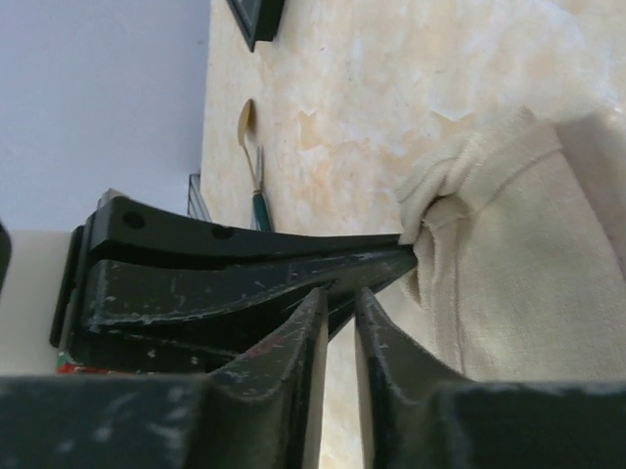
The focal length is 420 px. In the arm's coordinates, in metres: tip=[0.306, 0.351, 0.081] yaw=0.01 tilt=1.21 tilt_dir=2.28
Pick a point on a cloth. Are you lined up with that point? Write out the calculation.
Cloth: at (524, 283)
Spot straight below the gripper: (439, 283)
Offset right in the picture ≈ 0.037 m
Offset up in the picture ≈ 0.006 m
Picture right, in the arm's axes = (cos(yaw), sin(yaw)) = (cos(0.01), sin(0.01)) = (1.000, 0.010)
Picture up, in the arm's axes = (-sin(yaw), cos(yaw)) = (-0.010, 1.000)
Move = offset right * picture right + offset up * picture up = 0.037 * (1.000, 0.010) + 0.006 * (-0.010, 1.000) = (0.037, 0.006) m
New position = tip + move = (0.306, 0.351) + (0.037, 0.006) = (0.343, 0.357) m
Distance to move = sqrt(0.037^2 + 0.006^2) = 0.037 m
Lined up (within 0.02 m)? 0.037 >= 0.02, so no
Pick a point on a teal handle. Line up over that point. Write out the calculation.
Teal handle: at (261, 207)
Spot straight below the gripper: (439, 283)
Offset right in the picture ≈ -0.253 m
Offset up in the picture ≈ 0.030 m
Picture right, in the arm's axes = (cos(yaw), sin(yaw)) = (cos(0.01), sin(0.01)) = (1.000, 0.010)
Picture up, in the arm's axes = (-sin(yaw), cos(yaw)) = (-0.010, 1.000)
Move = offset right * picture right + offset up * picture up = -0.253 * (1.000, 0.010) + 0.030 * (-0.010, 1.000) = (-0.253, 0.027) m
New position = tip + move = (0.306, 0.351) + (-0.253, 0.027) = (0.053, 0.378) m
Distance to move = sqrt((-0.253)^2 + 0.027^2) = 0.254 m
Lined up to begin with (within 0.02 m)? 0.254 >= 0.02, so no
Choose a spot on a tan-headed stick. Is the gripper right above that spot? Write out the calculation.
Tan-headed stick: at (249, 126)
Spot straight below the gripper: (439, 283)
Offset right in the picture ≈ -0.296 m
Offset up in the picture ≈ 0.111 m
Picture right, in the arm's axes = (cos(yaw), sin(yaw)) = (cos(0.01), sin(0.01)) = (1.000, 0.010)
Picture up, in the arm's axes = (-sin(yaw), cos(yaw)) = (-0.010, 1.000)
Move = offset right * picture right + offset up * picture up = -0.296 * (1.000, 0.010) + 0.111 * (-0.010, 1.000) = (-0.297, 0.108) m
New position = tip + move = (0.306, 0.351) + (-0.297, 0.108) = (0.009, 0.459) m
Distance to move = sqrt((-0.297)^2 + 0.108^2) = 0.316 m
Lined up (within 0.02 m)? 0.316 >= 0.02, so no
